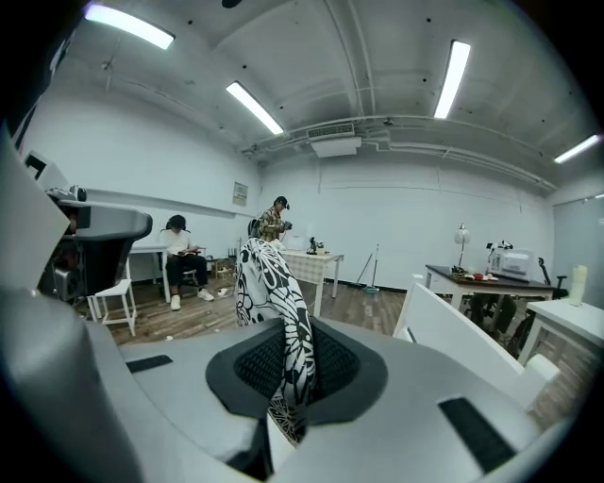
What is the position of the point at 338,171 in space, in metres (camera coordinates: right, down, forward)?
(0.858, -1.737, 3.022)

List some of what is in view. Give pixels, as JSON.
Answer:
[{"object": "fabric", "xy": [269, 284]}]

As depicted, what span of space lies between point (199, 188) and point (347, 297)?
3.516 m

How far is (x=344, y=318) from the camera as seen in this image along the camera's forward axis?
1.627m

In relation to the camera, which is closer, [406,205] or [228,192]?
[406,205]

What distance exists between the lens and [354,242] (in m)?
2.920

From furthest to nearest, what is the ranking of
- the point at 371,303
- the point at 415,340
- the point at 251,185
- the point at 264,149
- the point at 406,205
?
the point at 251,185 → the point at 264,149 → the point at 406,205 → the point at 371,303 → the point at 415,340

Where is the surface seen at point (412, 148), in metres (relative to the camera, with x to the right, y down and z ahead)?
(2.087, -1.824, 1.938)

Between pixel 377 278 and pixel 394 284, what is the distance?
39.1 centimetres

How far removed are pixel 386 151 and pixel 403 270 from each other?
2597mm

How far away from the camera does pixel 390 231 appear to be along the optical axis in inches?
102.16

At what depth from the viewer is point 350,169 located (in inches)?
114.19

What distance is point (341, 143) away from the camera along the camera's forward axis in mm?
2402

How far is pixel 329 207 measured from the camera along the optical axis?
313.3cm

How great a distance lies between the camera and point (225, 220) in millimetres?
3124

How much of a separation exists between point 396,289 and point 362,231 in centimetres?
139.4

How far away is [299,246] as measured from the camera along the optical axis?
2145 millimetres

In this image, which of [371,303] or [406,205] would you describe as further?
[406,205]
